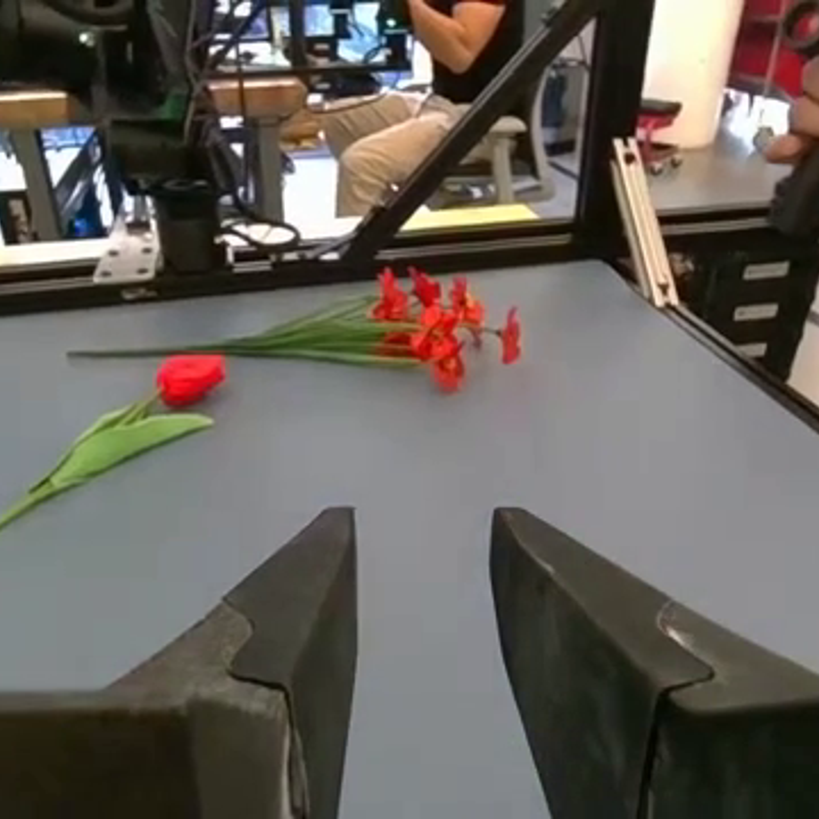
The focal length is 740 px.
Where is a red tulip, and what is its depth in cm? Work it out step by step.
Location: (189, 376)
Edges: (158, 382), (219, 382)
Size in pixels = 219 − 158 = 61 px
Actual size ≈ 3.8 cm
Depth = focal length × actual size / size in pixels = 740 × 3.8 / 61 = 46.1 cm
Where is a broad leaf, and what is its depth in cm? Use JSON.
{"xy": [108, 444], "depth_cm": 41.5}
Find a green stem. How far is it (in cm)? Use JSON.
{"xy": [32, 499], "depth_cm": 38.8}
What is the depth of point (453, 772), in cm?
25.6
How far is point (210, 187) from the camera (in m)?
0.601
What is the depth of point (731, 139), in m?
4.666
